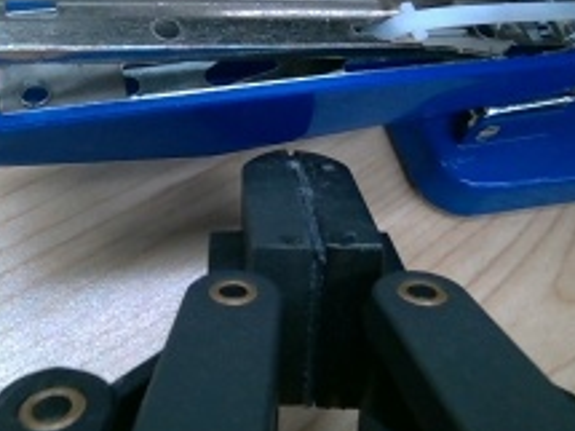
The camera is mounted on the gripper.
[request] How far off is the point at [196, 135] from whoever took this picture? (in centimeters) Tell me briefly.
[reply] About 8.3 centimetres from the camera.
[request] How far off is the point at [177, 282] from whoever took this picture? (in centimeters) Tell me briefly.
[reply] About 10.6 centimetres from the camera.
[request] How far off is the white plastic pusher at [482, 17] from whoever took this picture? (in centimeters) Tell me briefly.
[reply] About 10.4 centimetres from the camera.
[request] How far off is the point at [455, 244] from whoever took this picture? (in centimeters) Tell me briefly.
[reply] About 12.1 centimetres from the camera.
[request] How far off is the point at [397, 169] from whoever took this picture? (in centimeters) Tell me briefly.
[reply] About 12.7 centimetres from the camera.
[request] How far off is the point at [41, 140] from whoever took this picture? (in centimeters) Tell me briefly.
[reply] About 7.3 centimetres from the camera.
